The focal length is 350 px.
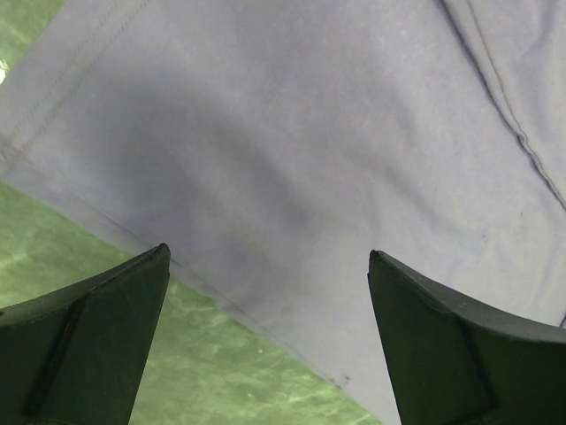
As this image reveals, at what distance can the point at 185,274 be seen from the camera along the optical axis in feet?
0.665

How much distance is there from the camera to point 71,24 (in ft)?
0.454

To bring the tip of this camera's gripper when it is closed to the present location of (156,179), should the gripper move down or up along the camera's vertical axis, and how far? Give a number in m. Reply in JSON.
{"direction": "up", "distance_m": 0.036}

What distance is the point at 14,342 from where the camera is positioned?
2.52 inches

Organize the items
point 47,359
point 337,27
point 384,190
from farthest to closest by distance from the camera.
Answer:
point 384,190 > point 337,27 > point 47,359

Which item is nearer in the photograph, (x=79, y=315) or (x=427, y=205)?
(x=79, y=315)

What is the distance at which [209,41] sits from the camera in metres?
0.158

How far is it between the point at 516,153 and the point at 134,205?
0.876 ft

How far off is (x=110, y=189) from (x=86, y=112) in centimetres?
3.7

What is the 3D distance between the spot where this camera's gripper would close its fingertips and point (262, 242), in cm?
6.3

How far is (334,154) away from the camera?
0.670 feet

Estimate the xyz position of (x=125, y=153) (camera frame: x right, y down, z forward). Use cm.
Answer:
(-7.5, -2.9, 16.5)

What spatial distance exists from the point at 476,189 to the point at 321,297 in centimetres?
14.1

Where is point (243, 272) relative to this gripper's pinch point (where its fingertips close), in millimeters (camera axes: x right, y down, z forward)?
(-18, 18, 67)

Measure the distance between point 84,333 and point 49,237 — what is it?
0.350 ft

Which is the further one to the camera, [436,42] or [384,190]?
[384,190]

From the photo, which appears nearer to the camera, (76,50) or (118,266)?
(118,266)

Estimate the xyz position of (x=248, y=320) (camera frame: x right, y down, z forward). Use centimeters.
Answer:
(-2.3, 7.2, 23.4)

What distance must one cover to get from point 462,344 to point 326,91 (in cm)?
14.9

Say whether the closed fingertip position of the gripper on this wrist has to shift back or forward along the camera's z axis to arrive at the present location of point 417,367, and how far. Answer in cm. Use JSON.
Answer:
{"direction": "back", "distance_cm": 5.4}

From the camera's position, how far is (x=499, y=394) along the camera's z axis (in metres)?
0.062

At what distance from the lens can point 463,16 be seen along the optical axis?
196 millimetres

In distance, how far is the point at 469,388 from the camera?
0.227 ft

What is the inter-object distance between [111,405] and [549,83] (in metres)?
0.312

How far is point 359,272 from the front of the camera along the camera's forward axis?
250 mm

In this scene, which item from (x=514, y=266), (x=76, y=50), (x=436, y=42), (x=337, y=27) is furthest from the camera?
(x=514, y=266)

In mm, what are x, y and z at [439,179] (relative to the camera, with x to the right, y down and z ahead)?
(110, -25, 240)
